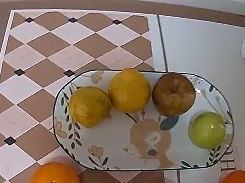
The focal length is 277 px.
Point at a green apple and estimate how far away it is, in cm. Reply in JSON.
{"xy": [208, 129], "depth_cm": 36.0}
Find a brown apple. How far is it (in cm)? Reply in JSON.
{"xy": [173, 94], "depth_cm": 37.5}
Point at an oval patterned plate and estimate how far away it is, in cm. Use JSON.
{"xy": [124, 161], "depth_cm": 38.1}
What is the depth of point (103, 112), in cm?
36.9
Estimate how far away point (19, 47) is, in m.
0.465
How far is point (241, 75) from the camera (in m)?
0.478
